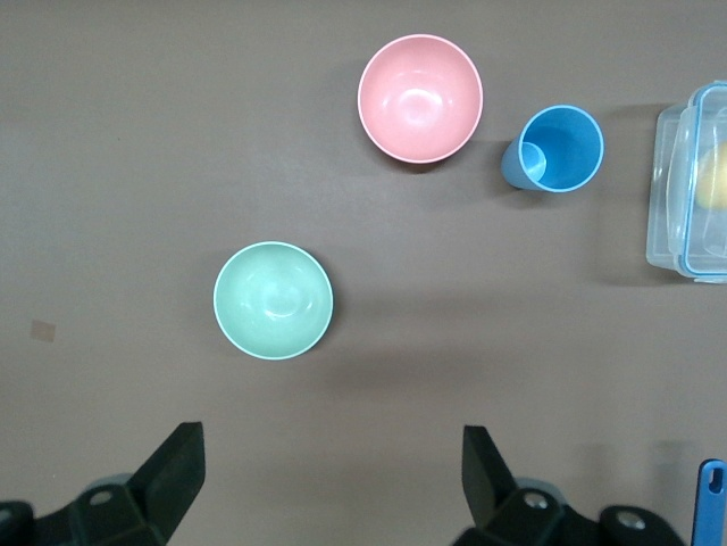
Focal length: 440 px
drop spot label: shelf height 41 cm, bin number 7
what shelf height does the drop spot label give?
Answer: the label gives a shelf height of 41 cm.
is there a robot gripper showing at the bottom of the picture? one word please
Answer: yes
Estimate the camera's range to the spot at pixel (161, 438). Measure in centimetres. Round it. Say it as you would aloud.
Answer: fifty-seven centimetres
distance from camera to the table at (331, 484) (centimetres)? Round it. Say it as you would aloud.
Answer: fifty-seven centimetres
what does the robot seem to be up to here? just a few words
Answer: probably sorting or moving dishes
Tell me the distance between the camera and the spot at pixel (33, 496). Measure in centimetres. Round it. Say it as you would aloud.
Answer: fifty-eight centimetres
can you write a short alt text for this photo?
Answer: two bowls, a blue cup and a clear container sit on a plain gray surface in front of dark gripper fingers.
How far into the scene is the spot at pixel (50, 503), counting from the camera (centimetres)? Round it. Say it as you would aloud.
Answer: fifty-eight centimetres
